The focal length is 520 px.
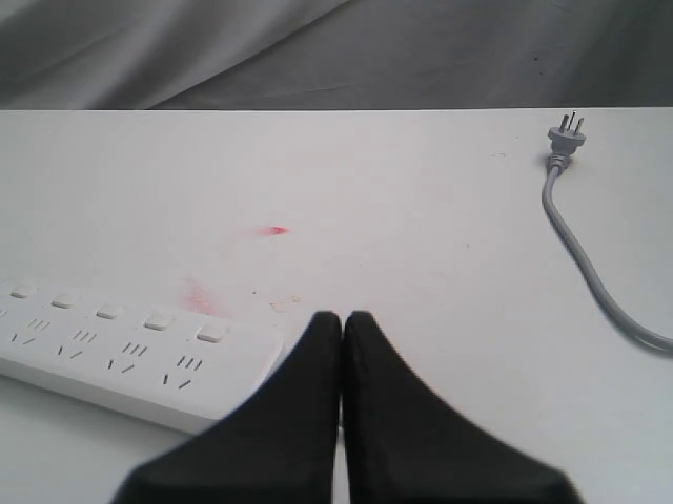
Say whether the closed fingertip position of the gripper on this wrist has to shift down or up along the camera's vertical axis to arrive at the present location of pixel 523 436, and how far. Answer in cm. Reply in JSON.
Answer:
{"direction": "down", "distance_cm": 7.9}

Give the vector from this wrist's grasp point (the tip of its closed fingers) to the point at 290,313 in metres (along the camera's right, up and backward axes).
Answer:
(-0.035, -0.028, -0.265)

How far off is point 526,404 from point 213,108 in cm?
117.7

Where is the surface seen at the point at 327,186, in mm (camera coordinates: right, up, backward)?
(-9, 46, -539)

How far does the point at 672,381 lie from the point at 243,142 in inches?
20.08

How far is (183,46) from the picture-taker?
1.238 m

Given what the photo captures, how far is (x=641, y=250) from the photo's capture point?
405 mm

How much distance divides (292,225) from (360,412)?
1.343 ft

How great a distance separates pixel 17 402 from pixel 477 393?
0.295m

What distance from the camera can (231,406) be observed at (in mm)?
285

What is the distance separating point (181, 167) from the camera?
0.610m

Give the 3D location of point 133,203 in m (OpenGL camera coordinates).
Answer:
(-0.214, 0.029, -0.549)

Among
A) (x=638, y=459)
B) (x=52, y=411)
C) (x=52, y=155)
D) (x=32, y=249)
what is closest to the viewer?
(x=638, y=459)

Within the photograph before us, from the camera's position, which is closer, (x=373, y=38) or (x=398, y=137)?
(x=398, y=137)

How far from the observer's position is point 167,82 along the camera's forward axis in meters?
1.301

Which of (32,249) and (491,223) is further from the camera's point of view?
(32,249)

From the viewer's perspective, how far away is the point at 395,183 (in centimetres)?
52.9

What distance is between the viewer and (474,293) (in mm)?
385

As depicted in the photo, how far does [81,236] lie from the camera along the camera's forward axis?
503mm

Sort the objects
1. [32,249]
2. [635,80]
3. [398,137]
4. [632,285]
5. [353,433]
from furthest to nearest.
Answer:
1. [635,80]
2. [398,137]
3. [32,249]
4. [632,285]
5. [353,433]

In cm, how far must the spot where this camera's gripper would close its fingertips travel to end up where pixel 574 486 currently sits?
20.7

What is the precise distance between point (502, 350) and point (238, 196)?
31.1 cm

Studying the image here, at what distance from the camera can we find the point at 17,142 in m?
0.733

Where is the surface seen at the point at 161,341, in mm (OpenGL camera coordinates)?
(-111, -71, -333)

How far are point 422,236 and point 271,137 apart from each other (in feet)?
0.949

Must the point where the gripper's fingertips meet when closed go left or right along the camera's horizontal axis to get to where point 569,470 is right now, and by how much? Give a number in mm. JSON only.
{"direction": "right", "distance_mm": 118}

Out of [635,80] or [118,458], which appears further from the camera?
[635,80]
